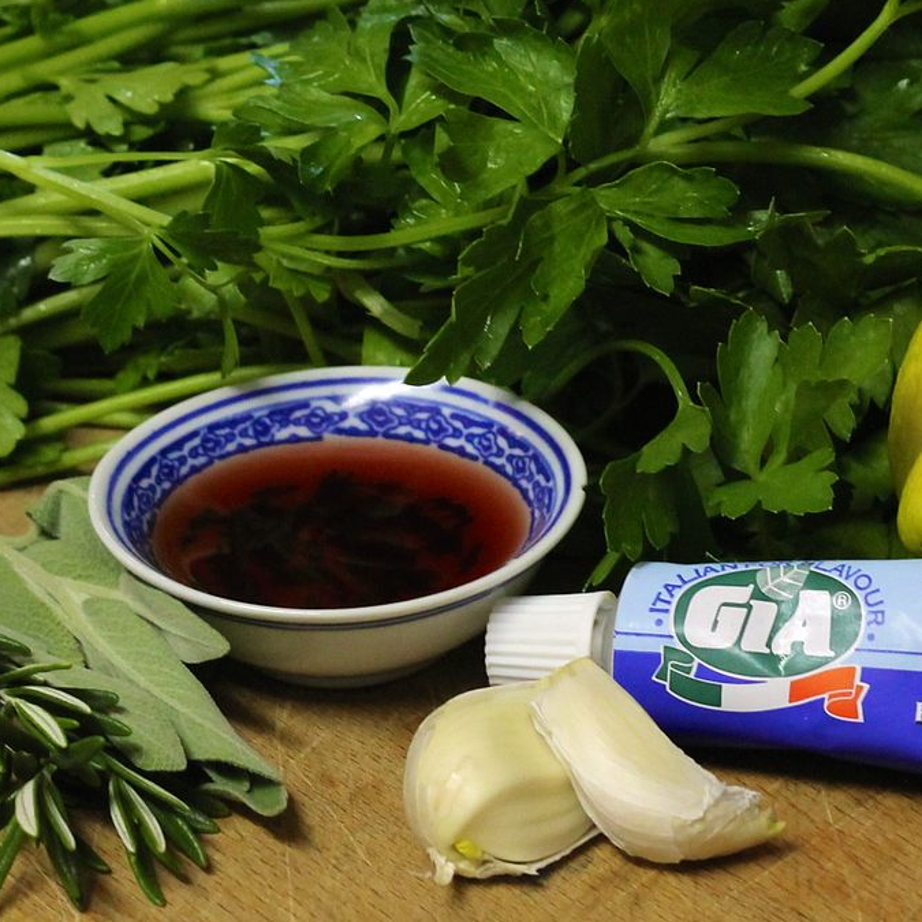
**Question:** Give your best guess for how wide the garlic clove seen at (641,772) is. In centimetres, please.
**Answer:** 1.5 cm

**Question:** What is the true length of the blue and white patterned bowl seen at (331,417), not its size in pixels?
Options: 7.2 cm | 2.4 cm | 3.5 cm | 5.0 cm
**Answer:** 7.2 cm

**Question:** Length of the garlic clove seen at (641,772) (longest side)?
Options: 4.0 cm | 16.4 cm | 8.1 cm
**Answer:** 4.0 cm

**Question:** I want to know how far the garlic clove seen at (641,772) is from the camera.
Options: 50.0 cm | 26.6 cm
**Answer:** 50.0 cm

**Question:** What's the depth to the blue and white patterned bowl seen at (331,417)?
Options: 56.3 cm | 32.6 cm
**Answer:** 56.3 cm

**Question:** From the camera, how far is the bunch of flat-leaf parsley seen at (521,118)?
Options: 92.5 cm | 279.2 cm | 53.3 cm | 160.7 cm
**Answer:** 53.3 cm

